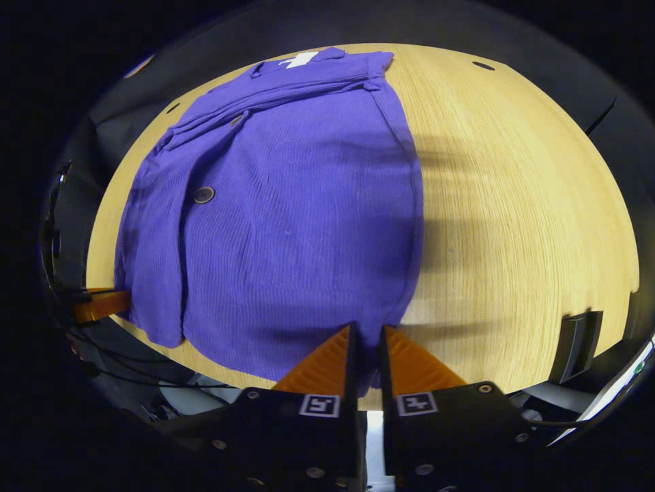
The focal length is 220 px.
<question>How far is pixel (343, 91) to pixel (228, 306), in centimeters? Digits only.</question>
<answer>27.5</answer>
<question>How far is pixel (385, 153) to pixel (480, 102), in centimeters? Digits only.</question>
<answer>19.4</answer>
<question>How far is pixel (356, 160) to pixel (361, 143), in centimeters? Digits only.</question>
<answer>2.3</answer>
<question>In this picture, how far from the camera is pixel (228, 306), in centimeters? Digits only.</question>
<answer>14.3</answer>
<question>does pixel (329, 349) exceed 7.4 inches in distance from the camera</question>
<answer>No</answer>
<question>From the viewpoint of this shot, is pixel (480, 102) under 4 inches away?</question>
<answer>No</answer>
